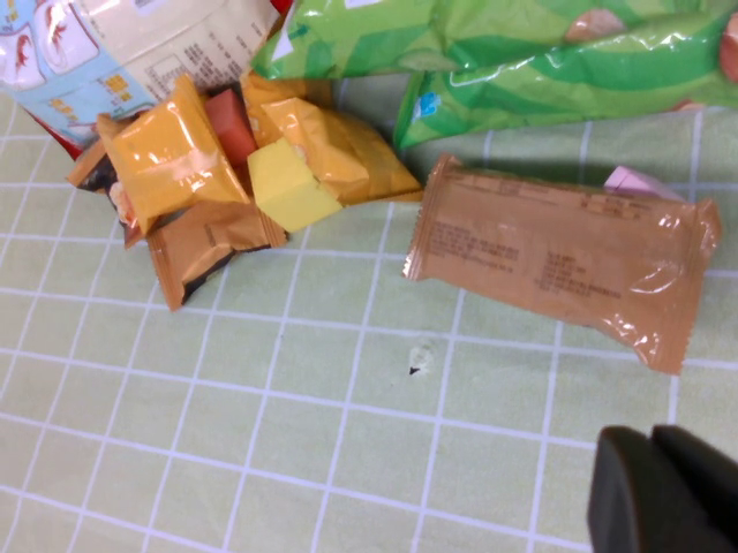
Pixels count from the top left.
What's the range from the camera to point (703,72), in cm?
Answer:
28.1 centimeters
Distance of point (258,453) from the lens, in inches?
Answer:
13.8 inches
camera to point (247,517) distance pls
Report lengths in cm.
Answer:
34.0 centimeters
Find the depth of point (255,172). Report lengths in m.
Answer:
0.369 meters
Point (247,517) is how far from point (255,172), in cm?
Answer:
17.5 centimeters
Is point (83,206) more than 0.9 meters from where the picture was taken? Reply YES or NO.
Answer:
NO
